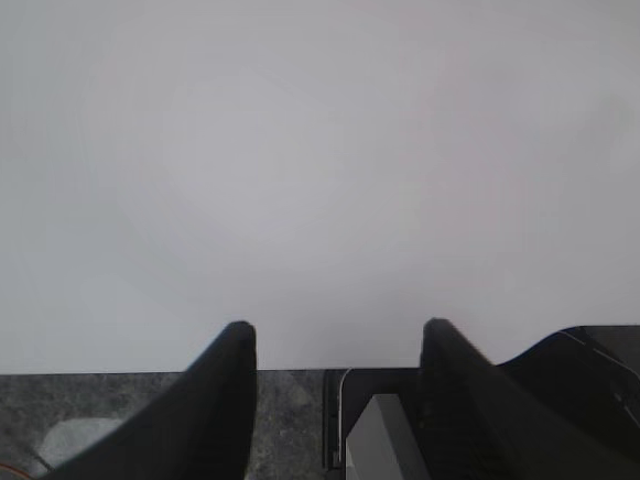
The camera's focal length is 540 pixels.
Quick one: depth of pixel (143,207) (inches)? 12.8 in
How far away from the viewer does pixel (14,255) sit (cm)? 32.5 cm
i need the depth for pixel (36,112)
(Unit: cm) 32.6 cm
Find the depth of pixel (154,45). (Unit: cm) 32.7 cm
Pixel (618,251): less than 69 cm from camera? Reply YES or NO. YES
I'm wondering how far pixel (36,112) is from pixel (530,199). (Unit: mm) 301 mm
